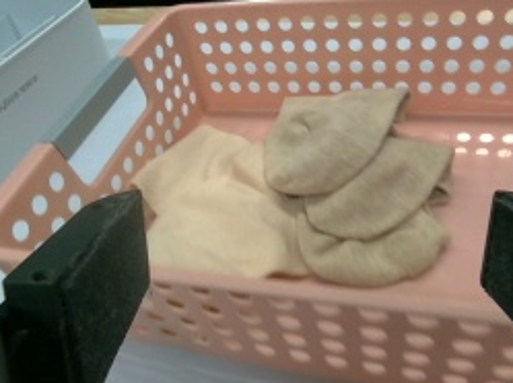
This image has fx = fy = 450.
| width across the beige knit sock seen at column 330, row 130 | 0.068 meters |
